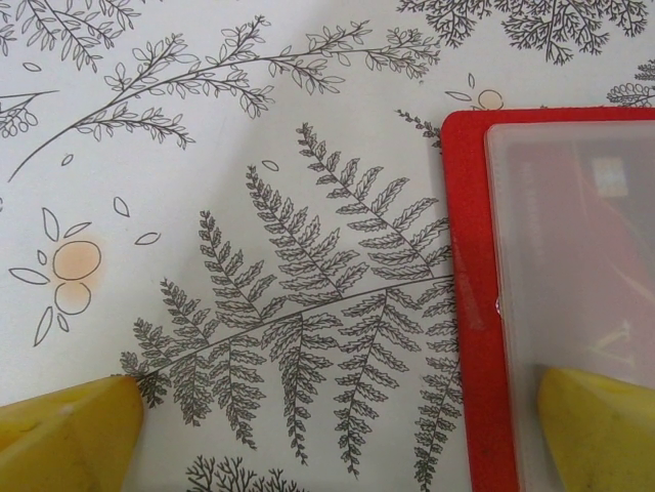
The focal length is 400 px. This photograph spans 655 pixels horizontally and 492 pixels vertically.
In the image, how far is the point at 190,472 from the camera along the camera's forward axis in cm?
9.5

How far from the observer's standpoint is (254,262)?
107mm

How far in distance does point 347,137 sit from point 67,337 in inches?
3.64

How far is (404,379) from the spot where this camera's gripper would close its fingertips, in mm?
18

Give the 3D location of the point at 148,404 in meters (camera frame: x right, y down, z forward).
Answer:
(-0.045, 0.039, 0.099)

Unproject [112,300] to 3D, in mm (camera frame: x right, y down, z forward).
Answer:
(-58, 14, 104)

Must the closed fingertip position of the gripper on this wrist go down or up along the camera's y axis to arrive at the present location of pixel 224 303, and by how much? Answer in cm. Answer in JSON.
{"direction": "up", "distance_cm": 1.9}

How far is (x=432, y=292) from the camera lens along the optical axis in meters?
0.105

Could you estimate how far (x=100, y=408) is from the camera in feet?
0.263

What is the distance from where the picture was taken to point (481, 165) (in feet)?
0.359

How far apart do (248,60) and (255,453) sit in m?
0.110

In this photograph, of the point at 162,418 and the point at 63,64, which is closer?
the point at 162,418

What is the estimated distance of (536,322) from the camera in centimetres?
10.0

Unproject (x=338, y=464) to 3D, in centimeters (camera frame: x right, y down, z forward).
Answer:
(0.2, 5.3, 9.6)

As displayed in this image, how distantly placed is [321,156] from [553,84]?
7.4 cm

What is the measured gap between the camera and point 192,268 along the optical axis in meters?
0.106

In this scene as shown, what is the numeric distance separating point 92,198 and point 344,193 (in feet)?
0.231

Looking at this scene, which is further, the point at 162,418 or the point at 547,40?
the point at 547,40

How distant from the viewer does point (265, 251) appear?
108 mm

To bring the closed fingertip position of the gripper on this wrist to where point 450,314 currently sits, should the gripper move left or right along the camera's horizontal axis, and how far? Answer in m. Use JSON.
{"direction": "right", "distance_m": 0.030}

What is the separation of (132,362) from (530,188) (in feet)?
0.373

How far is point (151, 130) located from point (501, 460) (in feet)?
0.418

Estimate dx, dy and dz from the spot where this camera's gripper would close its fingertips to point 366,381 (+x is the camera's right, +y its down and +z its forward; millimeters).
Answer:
(7, 0, 7)

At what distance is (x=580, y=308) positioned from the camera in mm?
102
